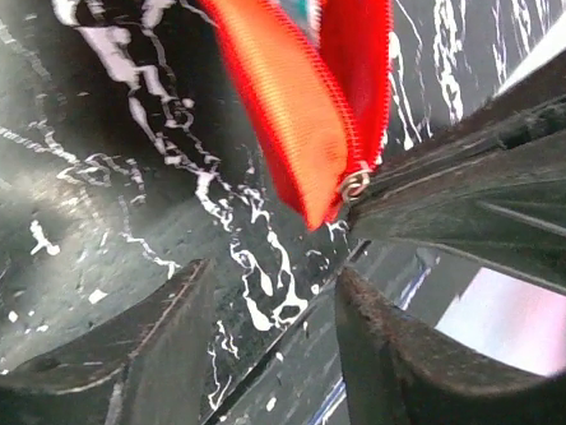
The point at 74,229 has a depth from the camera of 0.21 m.
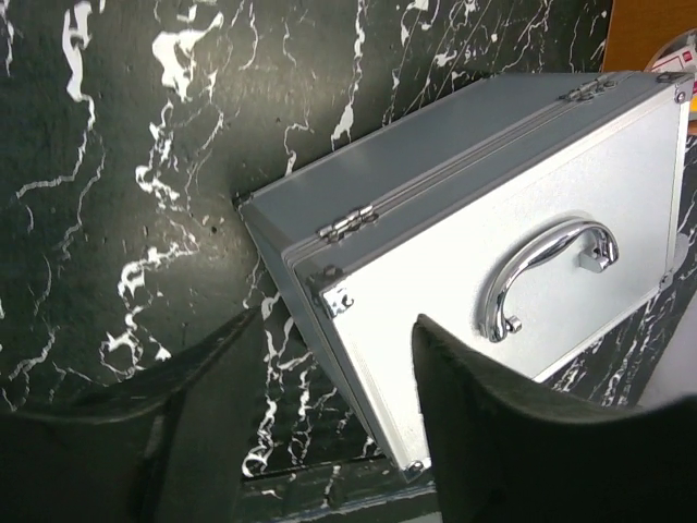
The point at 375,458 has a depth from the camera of 0.50 m.
